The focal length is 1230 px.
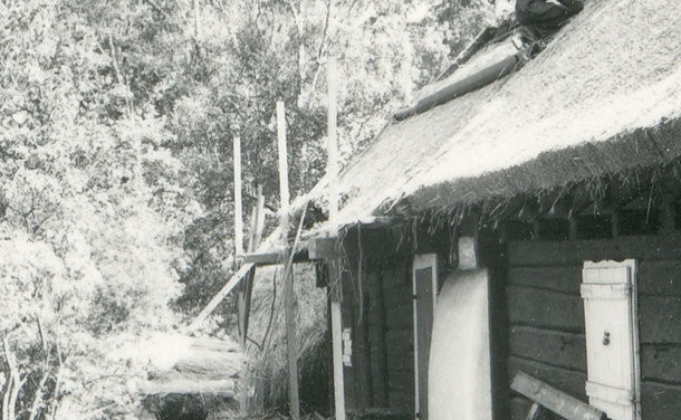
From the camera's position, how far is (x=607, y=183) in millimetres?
6455

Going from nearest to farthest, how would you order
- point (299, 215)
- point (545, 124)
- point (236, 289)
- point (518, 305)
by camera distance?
point (545, 124), point (518, 305), point (299, 215), point (236, 289)

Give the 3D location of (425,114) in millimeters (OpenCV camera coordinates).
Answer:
(992, -1109, 14195)

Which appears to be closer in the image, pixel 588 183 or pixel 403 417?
pixel 588 183

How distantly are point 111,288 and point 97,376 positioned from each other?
105 cm

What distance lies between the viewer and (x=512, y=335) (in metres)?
9.39

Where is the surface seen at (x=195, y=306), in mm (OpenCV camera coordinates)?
(-3605, 2418, 31286)

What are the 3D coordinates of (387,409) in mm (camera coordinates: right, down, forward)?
(484, 2013, 12454)

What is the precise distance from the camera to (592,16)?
10.3 meters

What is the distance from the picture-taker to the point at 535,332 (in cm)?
890

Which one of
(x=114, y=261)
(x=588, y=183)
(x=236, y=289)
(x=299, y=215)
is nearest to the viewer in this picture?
(x=588, y=183)

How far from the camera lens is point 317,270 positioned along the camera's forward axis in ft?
51.0

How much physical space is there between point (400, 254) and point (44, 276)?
448cm

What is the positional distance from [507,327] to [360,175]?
513 centimetres

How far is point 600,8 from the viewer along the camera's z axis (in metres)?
10.3

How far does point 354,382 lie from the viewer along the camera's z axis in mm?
15063

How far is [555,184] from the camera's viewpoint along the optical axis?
6.66m

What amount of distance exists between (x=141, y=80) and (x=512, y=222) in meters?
24.6

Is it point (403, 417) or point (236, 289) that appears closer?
point (403, 417)

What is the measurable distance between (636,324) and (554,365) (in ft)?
4.39

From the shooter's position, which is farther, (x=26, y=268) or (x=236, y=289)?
(x=236, y=289)

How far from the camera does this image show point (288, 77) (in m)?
29.4

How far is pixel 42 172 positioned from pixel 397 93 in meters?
20.9
